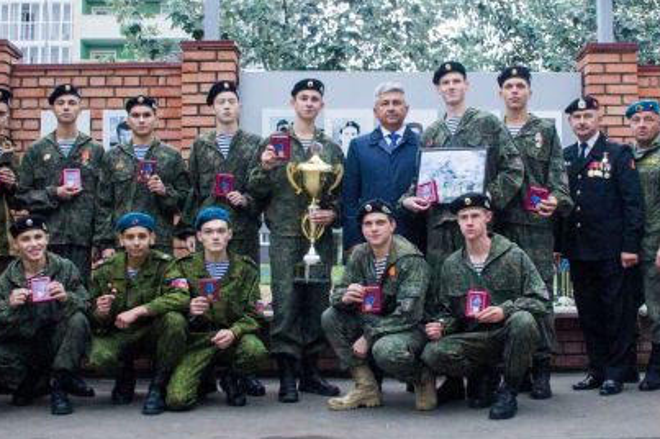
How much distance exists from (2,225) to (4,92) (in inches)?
35.5

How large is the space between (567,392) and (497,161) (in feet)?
5.17

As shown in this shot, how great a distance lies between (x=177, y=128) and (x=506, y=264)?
3149 millimetres

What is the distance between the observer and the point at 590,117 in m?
6.85

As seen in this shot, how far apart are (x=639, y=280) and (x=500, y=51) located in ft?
27.5

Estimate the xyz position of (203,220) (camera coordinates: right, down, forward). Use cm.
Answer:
(-79, 0, 655)

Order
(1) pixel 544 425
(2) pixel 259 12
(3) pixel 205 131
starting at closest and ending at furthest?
1. (1) pixel 544 425
2. (3) pixel 205 131
3. (2) pixel 259 12

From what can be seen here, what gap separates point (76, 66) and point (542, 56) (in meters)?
7.95

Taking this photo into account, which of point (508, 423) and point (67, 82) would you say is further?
point (67, 82)

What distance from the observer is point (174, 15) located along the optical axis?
13.7 m

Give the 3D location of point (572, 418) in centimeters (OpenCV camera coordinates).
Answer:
(135, 111, 576)

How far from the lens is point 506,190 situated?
646 centimetres

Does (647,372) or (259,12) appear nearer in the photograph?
(647,372)

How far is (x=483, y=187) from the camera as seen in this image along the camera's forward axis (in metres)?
6.37

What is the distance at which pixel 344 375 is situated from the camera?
7.62 metres

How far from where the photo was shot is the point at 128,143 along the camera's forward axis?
7368mm

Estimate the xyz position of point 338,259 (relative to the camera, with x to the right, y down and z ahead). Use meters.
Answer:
(0.07, 0.33, 8.60)

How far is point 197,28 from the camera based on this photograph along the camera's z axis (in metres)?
13.4

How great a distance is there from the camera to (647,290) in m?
6.76

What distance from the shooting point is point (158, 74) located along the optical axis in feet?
26.9

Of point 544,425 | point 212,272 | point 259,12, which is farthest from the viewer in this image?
point 259,12

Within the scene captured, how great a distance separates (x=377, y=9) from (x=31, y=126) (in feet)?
20.4

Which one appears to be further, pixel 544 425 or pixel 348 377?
pixel 348 377
